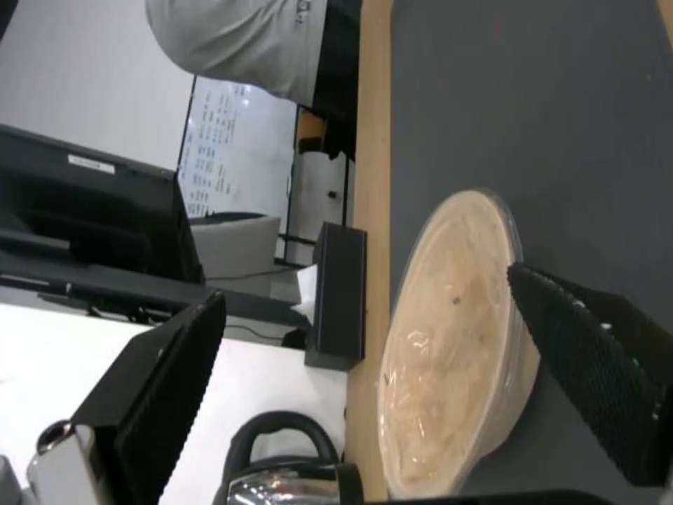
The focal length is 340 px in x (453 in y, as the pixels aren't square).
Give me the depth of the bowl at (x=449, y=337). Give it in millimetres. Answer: Approximately 311 millimetres.
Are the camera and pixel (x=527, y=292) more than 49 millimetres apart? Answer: Yes.
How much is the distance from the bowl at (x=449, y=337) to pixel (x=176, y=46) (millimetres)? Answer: Approximately 1238 millimetres.
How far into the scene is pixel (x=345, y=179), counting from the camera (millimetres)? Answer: Approximately 3192 millimetres.
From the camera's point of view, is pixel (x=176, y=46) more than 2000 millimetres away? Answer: No.
